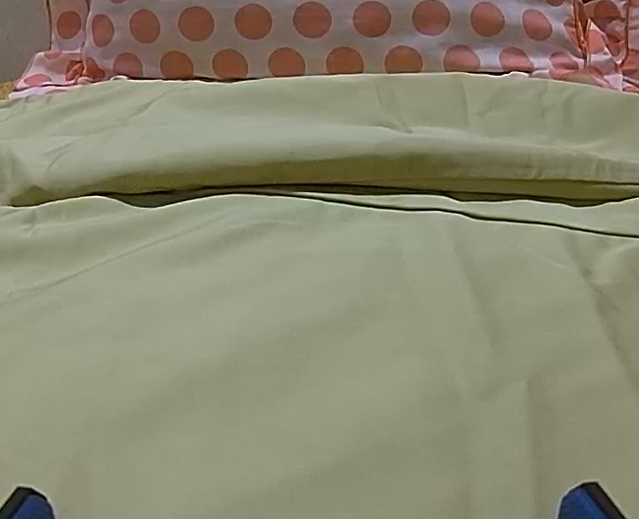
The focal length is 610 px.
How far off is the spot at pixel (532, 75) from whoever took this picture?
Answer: approx. 432mm
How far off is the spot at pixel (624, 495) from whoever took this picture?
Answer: approx. 113mm
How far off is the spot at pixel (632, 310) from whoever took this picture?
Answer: approx. 177mm
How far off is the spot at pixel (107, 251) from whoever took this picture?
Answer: approx. 204mm
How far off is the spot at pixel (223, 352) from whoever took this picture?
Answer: approx. 157mm
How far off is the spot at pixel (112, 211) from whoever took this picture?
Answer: approx. 231mm
